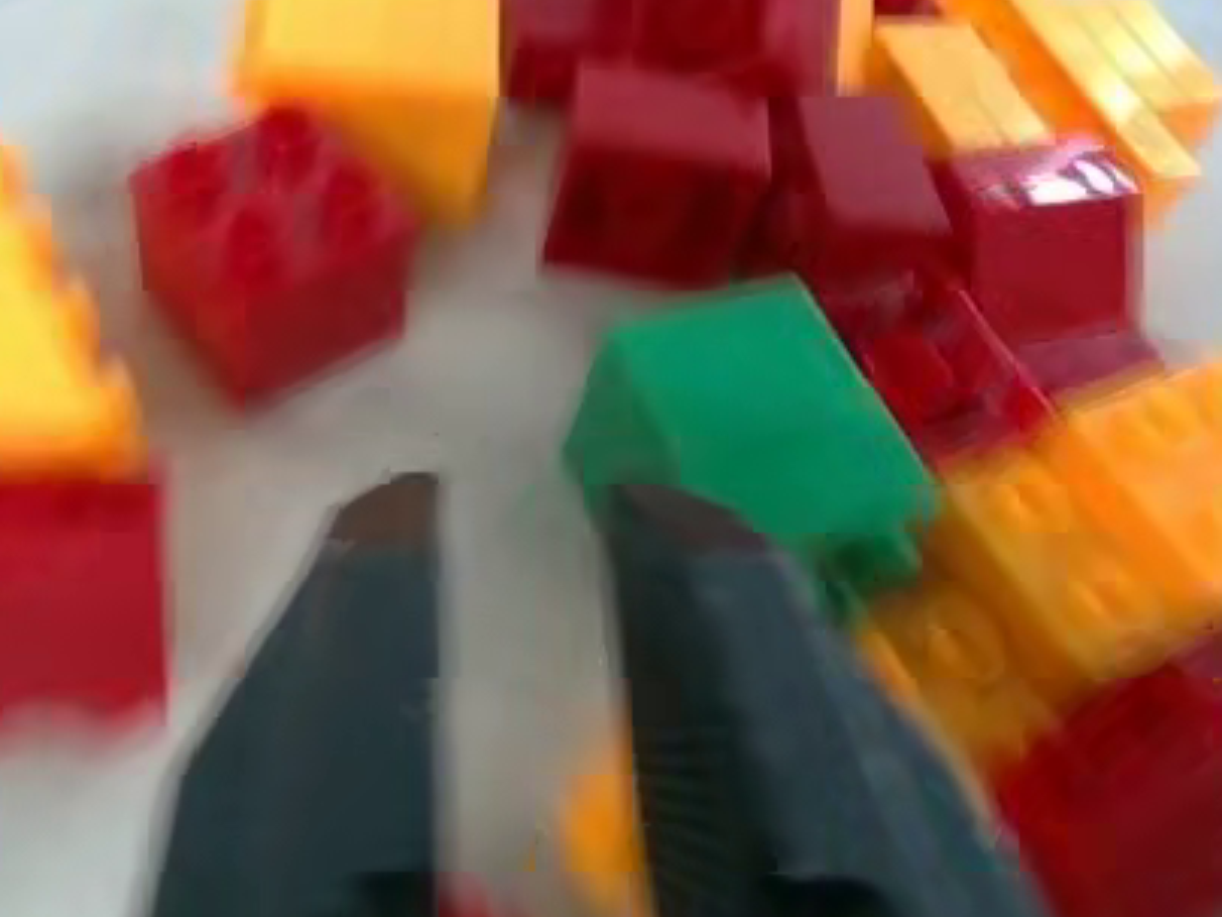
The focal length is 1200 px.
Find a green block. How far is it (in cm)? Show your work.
Location: (730, 397)
Opposite edges: (596, 360), (924, 467)
Size in the image = √((924 - 596)² + (467 - 360)²) = 345 px
Real size ≈ 4.3 cm
Depth = focal length · real size / size in the image = 1200 · 4.3 / 345 = 15.0 cm
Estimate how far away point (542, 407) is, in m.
0.184
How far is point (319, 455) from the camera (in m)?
0.175
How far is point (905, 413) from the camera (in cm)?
16.1
